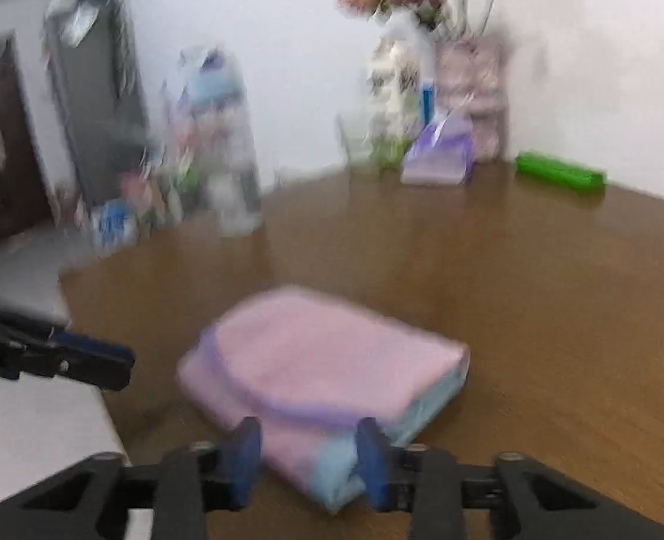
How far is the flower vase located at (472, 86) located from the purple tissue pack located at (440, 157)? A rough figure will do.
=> ~21 centimetres
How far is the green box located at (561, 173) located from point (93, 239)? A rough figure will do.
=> ~296 centimetres
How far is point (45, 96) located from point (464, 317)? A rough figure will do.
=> ~424 centimetres
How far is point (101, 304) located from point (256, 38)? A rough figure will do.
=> ~133 centimetres
